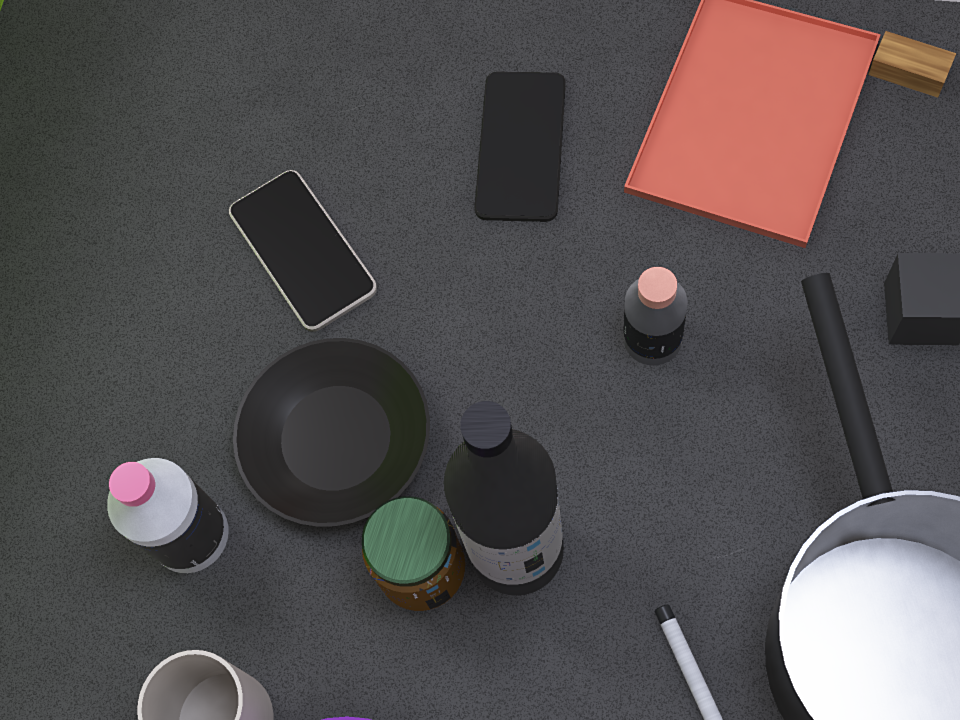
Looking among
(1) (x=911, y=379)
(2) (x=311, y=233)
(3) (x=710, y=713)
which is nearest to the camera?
(3) (x=710, y=713)

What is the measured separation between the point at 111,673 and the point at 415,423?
0.314 metres

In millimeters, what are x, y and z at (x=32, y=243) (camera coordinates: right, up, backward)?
(-410, 107, -1199)

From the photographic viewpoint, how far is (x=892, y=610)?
1.004m

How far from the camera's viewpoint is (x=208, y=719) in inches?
40.06

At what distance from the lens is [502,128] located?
1.192 meters

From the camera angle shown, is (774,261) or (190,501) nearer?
(190,501)

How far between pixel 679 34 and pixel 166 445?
0.600 metres

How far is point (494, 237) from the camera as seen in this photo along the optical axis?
3.805ft

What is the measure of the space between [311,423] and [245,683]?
237 millimetres

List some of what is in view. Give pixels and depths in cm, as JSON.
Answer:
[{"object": "plate", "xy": [331, 431], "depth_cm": 109.9}, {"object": "phone", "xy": [520, 147], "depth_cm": 118.3}]

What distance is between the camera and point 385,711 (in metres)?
1.012

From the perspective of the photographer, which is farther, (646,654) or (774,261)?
(774,261)

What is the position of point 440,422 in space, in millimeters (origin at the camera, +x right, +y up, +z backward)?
(-33, -53, -1098)

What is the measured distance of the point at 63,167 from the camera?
1.227 metres

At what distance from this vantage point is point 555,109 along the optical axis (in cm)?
119.5

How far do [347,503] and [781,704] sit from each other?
1.220ft

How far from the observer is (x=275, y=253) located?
116.4cm
